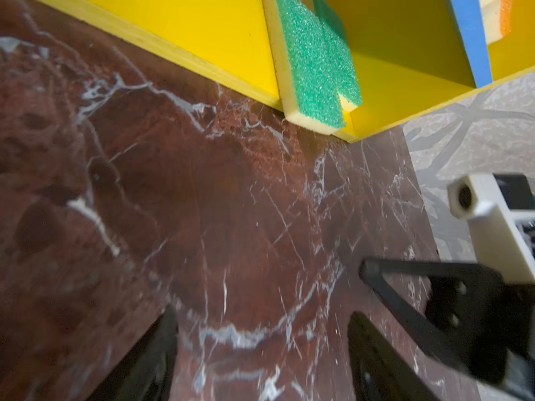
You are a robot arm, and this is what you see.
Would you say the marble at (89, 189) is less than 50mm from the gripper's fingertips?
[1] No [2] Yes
1
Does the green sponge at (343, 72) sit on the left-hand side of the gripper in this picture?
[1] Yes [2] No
2
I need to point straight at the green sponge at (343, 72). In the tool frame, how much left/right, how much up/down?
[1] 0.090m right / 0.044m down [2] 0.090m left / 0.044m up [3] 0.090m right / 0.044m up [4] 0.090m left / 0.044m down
3
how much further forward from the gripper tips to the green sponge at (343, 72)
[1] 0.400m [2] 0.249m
2
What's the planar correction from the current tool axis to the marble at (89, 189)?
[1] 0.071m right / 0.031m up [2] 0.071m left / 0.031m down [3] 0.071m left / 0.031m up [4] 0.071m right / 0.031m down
3
